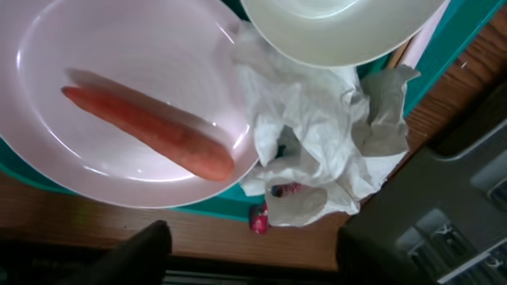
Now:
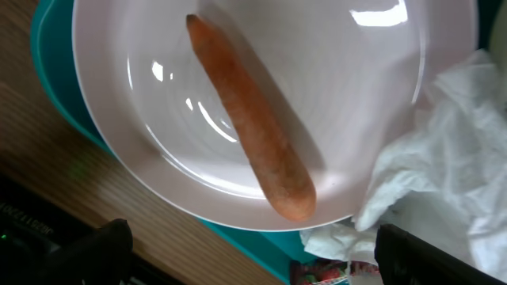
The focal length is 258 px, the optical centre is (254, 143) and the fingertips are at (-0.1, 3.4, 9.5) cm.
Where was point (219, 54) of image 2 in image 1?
[95, 102]
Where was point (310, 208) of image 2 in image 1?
[226, 167]
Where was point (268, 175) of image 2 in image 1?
[181, 159]
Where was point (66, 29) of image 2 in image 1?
out of view
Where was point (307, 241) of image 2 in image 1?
[244, 189]
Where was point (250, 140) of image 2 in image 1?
[152, 143]
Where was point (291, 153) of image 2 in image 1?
[186, 138]
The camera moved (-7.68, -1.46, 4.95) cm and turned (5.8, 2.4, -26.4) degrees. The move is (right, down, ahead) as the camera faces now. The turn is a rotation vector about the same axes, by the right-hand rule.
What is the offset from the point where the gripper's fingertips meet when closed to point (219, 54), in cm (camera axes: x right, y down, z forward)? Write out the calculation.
Same point in image 1: (95, 102)
Lens distortion: small
With the camera's turn undone = (95, 102) rotated by (-5.8, -2.4, 26.4) degrees = (114, 58)
Shift in x = 114 − 219 = -105 px
Pixels from centre = 114 − 254 = -140 px
Depth = (focal length × move right − pixels from centre × move ahead) / shift = (258 × (-7.68) − (-140) × 4.95) / (-105) = (-1981.44 − (-693)) / (-105) = -1288.44 / (-105) = 12.3 cm
Right of the camera = (x − centre x) × depth / focal length = (219 − 254) × 12.3 / 258 = -1.7 cm
Down from the camera = (y − centre y) × depth / focal length = (54 − 143) × 12.3 / 258 = -4.2 cm
From the fingertips = (right, down, depth) − fingertips = (-1.7, -4.2, 12.3) − (-0.1, 3.4, 9.5) = (-1.6, -7.6, 2.8) cm
Between the fingers? no
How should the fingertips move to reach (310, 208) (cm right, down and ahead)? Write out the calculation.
Same point in image 1: (226, 167)
Lens distortion: small
With the camera's turn undone = (226, 167) rotated by (-5.8, -2.4, 26.4) degrees = (201, 175)
Shift in x = 201 − 310 = -109 px
Pixels from centre = 201 − 254 = -53 px
Depth = (focal length × move right − pixels from centre × move ahead) / shift = (258 × (-7.68) − (-53) × 4.95) / (-109) = (-1981.44 − (-262.35)) / (-109) = -1719.09 / (-109) = 15.8 cm
Right of the camera = (x − centre x) × depth / focal length = (310 − 254) × 15.8 / 258 = 3.4 cm
Down from the camera = (y − centre y) × depth / focal length = (208 − 143) × 15.8 / 258 = 4.0 cm
From the fingertips = (right, down, depth) − fingertips = (3.4, 4.0, 15.8) − (-0.1, 3.4, 9.5) = (3.5, 0.6, 6.3) cm
Between the fingers? no
